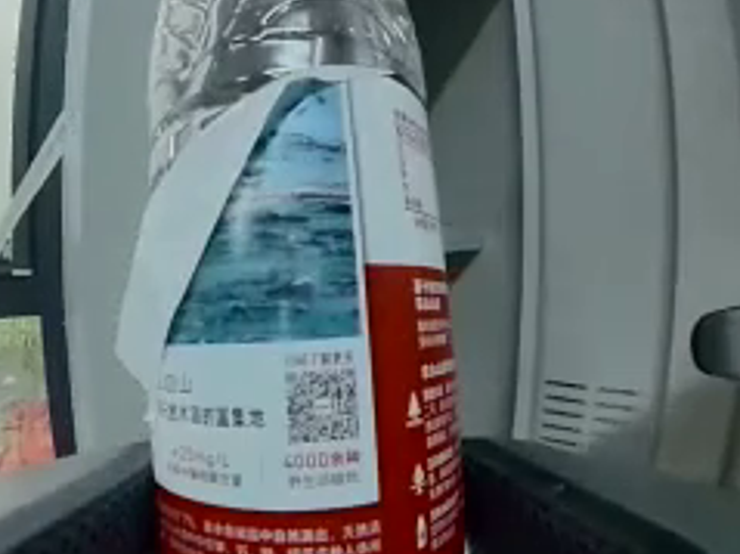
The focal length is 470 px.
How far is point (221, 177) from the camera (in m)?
0.097
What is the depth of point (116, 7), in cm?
16.9
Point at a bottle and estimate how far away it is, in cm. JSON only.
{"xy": [308, 447], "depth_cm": 8.4}
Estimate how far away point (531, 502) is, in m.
0.083
